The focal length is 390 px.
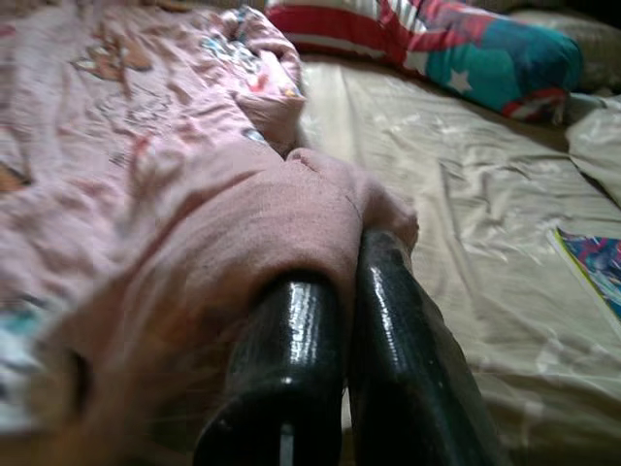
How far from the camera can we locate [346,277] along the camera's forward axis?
62 millimetres

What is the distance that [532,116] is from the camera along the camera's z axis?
2.961ft

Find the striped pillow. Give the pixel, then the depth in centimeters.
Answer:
[426, 44], 98.2 centimeters

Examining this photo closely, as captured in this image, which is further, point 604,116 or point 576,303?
point 604,116

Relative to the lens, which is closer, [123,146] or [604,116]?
[123,146]

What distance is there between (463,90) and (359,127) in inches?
13.63

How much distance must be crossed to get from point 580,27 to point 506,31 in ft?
1.003

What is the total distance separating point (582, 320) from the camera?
475mm

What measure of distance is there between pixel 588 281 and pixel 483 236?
150mm

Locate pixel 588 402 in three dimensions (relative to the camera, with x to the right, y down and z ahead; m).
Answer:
(0.299, 0.183, 0.401)

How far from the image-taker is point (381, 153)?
0.750 meters

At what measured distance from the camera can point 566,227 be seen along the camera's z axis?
0.638m

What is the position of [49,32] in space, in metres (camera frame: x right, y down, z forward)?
(-0.583, -0.449, 0.874)

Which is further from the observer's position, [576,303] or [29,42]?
[29,42]

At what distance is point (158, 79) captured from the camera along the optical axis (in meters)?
0.821

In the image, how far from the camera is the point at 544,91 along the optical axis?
2.828 feet

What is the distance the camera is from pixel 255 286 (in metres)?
0.064

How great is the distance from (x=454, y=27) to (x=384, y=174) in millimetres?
519
